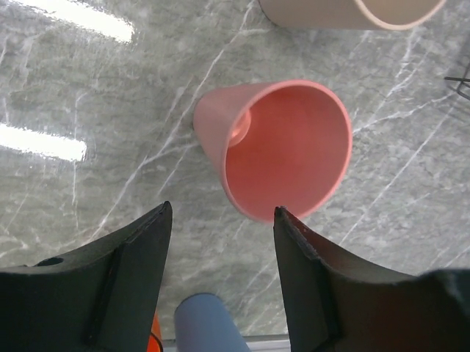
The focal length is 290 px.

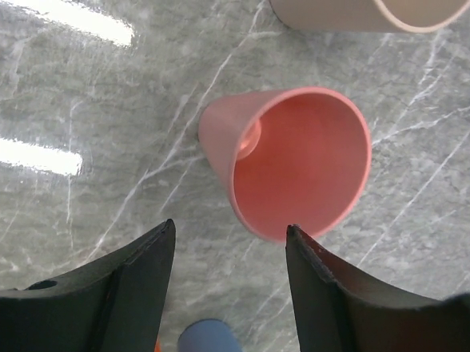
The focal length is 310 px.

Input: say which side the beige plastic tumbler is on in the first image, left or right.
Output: Right.
